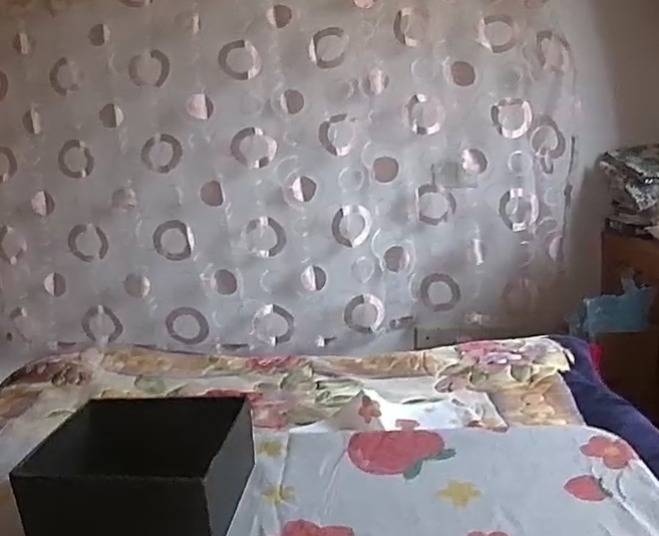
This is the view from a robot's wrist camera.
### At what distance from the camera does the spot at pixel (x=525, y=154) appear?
approximately 215cm

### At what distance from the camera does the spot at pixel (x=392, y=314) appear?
approximately 226cm

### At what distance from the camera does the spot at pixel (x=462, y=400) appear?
approximately 123cm

